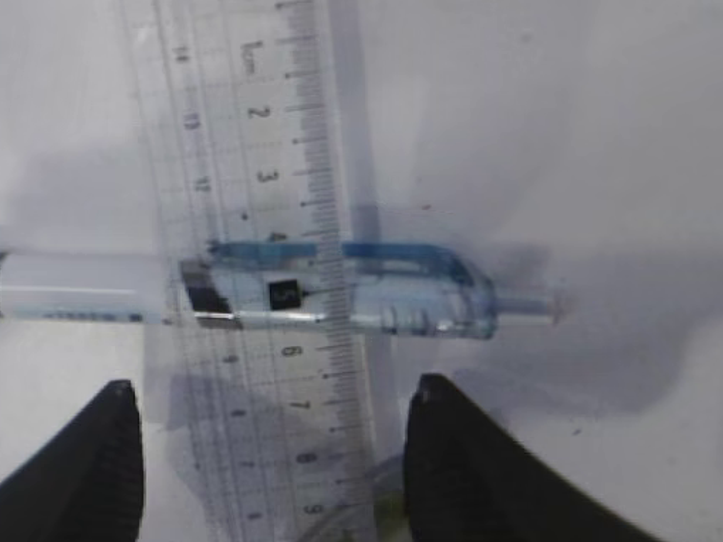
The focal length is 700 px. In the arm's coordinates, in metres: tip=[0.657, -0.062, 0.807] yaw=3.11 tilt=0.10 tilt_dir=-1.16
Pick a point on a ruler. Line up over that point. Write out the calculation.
Ruler: pixel (253, 264)
Going straight down, the gripper lands at: (270, 384)
Error right in the picture ~ -0.003 m
Error up in the picture ~ 0.022 m
Picture right, in the arm's axes = (cos(yaw), sin(yaw)) = (cos(3.11), sin(3.11)) = (-1.000, 0.032)
Picture up, in the arm's axes = (-sin(yaw), cos(yaw)) = (-0.032, -1.000)
Move = error right * picture right + error up * picture up = -0.003 * (-1.000, 0.032) + 0.022 * (-0.032, -1.000) = (0.002, -0.022) m
Goal = tip + move = (0.657, -0.062) + (0.002, -0.022) = (0.659, -0.084) m
Length of the move = sqrt(0.002**2 + (-0.022)**2) = 0.022 m
Already lined up (within 0.02 m)? 0.022 >= 0.02, so no
